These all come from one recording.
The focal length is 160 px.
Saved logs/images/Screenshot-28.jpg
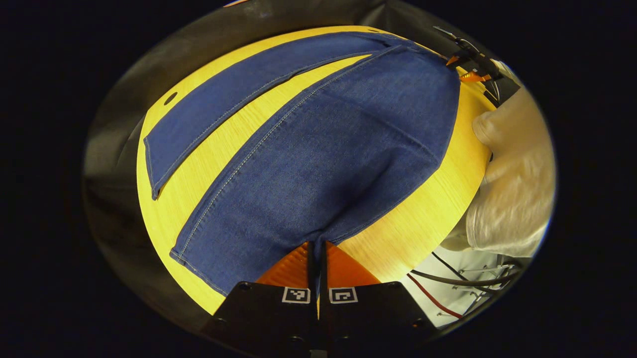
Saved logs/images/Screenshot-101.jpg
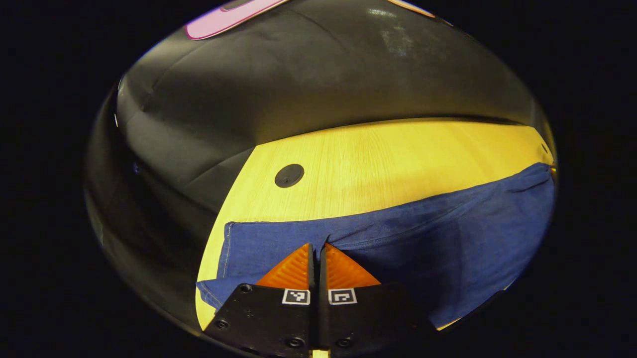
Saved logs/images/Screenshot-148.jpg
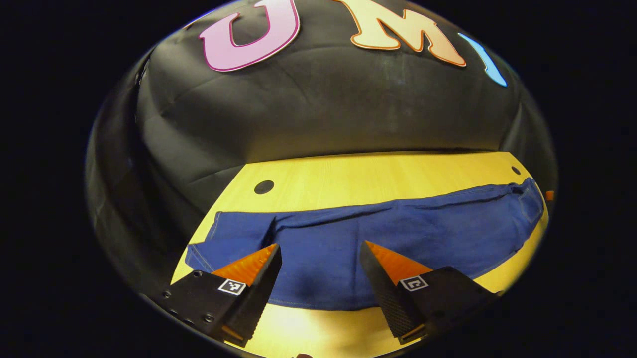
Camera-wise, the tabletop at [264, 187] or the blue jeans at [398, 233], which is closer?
blue jeans

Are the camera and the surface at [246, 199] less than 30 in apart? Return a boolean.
True

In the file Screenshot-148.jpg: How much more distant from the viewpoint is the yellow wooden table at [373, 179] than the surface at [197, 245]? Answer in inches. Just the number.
4.9

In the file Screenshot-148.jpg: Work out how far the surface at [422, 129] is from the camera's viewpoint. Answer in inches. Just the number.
12.8

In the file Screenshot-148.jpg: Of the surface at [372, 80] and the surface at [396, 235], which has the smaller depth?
surface at [396, 235]

